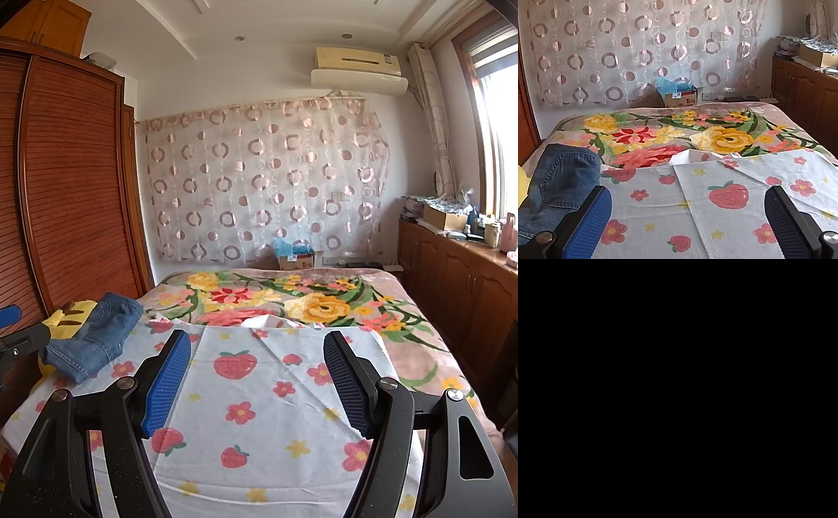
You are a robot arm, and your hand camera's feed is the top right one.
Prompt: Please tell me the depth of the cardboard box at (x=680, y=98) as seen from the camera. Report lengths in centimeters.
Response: 193.7cm

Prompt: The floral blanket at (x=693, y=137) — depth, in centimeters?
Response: 119.0cm

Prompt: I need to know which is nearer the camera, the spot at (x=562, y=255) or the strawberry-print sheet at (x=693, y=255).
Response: the spot at (x=562, y=255)

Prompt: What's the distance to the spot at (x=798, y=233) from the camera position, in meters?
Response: 0.075m

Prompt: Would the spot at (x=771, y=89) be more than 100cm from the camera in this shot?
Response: yes

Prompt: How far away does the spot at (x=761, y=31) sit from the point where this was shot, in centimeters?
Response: 200.0cm

